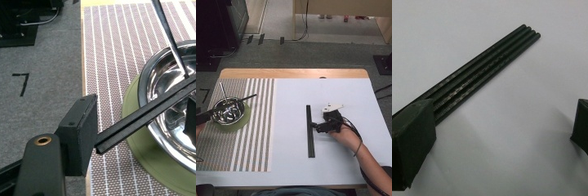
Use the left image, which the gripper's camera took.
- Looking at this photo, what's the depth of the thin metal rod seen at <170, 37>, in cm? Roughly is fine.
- It's roughly 16 centimetres from the lens.
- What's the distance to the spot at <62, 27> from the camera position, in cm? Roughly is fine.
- 134 centimetres, roughly.
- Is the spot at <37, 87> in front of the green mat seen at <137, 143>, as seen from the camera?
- No
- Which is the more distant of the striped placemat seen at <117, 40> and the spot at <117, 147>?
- It would be the striped placemat seen at <117, 40>.
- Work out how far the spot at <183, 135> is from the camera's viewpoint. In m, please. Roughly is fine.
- Roughly 0.16 metres from the viewpoint.
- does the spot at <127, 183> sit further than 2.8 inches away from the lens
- Yes
